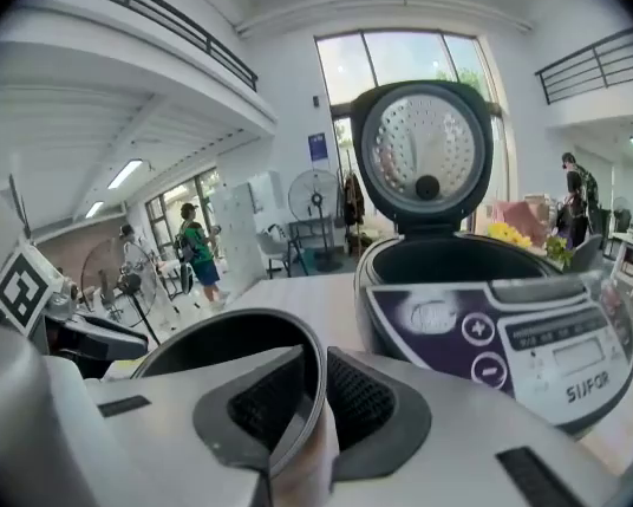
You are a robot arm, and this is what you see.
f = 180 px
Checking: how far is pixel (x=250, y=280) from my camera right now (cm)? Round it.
337 cm
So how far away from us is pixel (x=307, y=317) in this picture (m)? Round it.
0.44 m
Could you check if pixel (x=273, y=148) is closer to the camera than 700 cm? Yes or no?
yes
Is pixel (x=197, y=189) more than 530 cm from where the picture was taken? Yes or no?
no
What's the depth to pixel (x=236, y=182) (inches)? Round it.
130 in
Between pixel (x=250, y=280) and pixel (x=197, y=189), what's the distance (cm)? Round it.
265 cm
